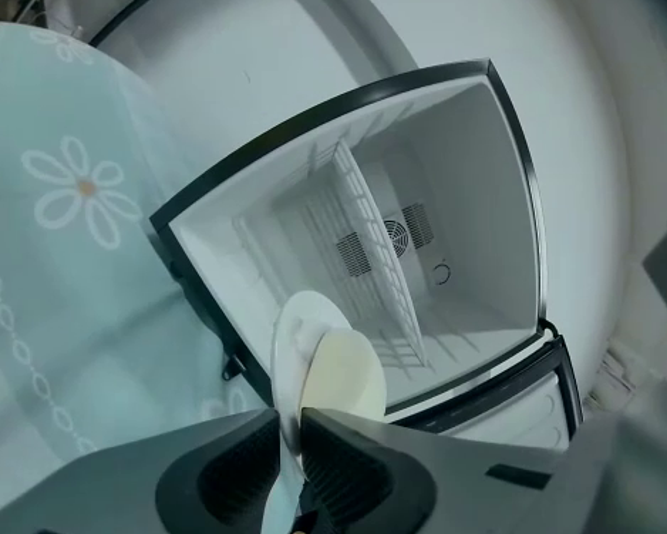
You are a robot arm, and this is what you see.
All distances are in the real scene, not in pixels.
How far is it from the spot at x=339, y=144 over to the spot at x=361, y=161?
roughly 16.1 cm
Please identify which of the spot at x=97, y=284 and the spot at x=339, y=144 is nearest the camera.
the spot at x=97, y=284
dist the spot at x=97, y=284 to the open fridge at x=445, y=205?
roughly 50.9 cm
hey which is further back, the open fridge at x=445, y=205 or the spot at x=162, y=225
the open fridge at x=445, y=205
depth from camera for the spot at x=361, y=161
roughly 38.4 cm
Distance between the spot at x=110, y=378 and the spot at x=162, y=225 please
roughly 16.5 cm
